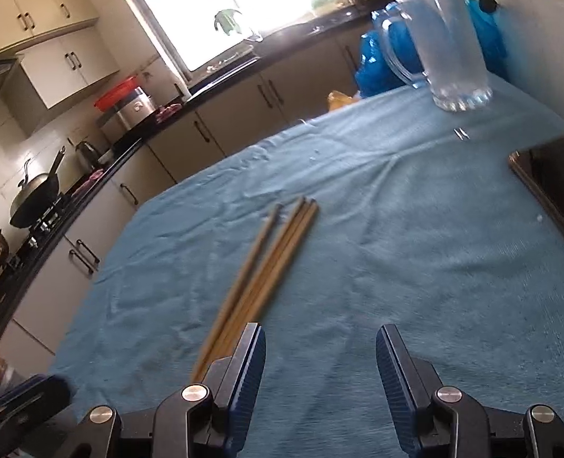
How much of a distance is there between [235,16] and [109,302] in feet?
5.418

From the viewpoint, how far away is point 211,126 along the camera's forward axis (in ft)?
4.988

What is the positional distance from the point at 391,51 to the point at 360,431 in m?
0.406

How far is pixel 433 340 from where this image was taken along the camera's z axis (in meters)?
0.156

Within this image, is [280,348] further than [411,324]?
Yes

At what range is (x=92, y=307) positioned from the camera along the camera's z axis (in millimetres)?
425

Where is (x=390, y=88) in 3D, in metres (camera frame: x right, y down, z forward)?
(0.231, -0.314, 0.638)

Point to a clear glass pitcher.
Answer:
(452, 48)

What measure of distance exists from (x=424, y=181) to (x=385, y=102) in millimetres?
227

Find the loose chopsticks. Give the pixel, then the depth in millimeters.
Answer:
(267, 264), 275 millimeters

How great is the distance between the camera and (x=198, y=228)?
16.34 inches

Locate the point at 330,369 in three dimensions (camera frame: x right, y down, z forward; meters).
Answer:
(0.028, 0.083, 0.177)

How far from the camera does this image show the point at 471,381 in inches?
5.00

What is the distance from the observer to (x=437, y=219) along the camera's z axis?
0.723 ft

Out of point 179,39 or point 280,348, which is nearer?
point 280,348

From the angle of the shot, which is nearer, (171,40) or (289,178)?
(289,178)

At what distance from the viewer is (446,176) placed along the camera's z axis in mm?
249

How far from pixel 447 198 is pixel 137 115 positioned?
5.542ft

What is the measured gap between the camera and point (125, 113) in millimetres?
1484
